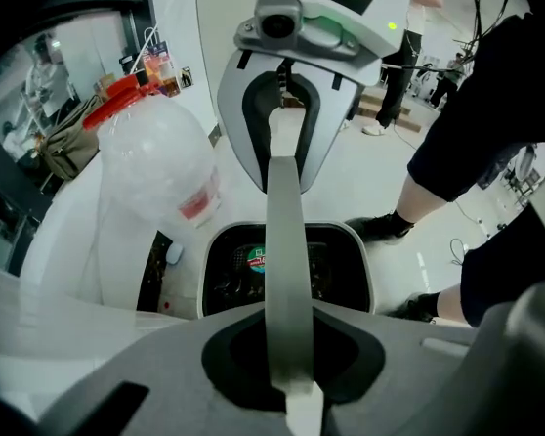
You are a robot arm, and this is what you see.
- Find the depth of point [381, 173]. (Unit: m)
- Somewhere near 0.721 m.
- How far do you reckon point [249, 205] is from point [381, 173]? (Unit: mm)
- approx 772 mm
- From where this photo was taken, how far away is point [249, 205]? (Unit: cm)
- I'd say 62.6 cm.
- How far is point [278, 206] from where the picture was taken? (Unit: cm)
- That's 10.9 cm.
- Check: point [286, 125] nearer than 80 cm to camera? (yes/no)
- no
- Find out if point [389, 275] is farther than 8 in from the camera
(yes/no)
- yes
